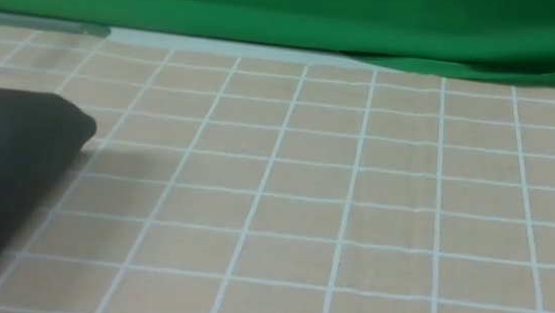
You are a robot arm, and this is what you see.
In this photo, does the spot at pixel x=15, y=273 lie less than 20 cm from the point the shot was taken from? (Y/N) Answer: N
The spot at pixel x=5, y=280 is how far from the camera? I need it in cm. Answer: about 39.4 cm
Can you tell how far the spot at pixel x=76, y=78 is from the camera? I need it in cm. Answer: about 57.3 cm
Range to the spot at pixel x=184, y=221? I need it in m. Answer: about 0.431 m
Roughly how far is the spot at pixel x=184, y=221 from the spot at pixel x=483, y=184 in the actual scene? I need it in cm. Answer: about 14.4 cm
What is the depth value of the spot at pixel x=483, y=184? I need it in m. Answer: about 0.441 m
